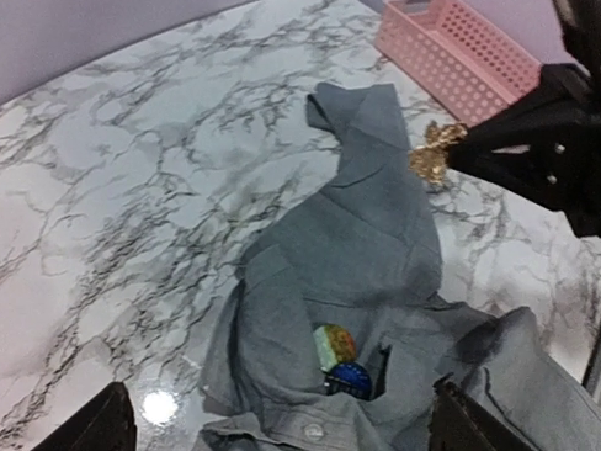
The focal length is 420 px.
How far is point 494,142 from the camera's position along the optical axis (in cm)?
20.6

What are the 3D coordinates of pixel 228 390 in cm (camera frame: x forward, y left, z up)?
(27.9, 5.0, -11.7)

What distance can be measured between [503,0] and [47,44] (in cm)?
70.9

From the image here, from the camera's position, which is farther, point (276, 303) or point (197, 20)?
point (197, 20)

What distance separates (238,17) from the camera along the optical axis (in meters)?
0.587

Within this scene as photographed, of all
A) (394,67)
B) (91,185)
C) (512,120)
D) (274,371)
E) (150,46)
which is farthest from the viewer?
(394,67)

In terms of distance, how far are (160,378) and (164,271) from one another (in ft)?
0.312

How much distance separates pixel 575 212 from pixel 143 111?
430 mm

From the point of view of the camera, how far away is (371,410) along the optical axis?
29.8 centimetres

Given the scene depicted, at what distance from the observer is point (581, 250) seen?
0.500m

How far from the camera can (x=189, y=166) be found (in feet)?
1.373

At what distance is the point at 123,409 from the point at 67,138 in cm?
39.9

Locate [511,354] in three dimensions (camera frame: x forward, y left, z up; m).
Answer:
(0.352, -0.199, -0.123)

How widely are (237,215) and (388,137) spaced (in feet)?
0.655

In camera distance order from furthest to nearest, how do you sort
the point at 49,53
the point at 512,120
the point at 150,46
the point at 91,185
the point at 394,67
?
the point at 394,67
the point at 150,46
the point at 49,53
the point at 91,185
the point at 512,120

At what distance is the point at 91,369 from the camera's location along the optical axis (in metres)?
0.294

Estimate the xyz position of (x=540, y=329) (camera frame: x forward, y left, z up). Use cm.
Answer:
(41.5, -27.0, -12.1)

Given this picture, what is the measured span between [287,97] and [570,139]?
14.92 inches

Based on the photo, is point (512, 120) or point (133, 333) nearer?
point (512, 120)

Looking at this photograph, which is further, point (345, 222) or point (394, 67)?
point (394, 67)

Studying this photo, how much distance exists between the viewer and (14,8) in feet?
1.087

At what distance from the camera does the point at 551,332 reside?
41.7 centimetres

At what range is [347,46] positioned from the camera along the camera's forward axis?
0.611 metres
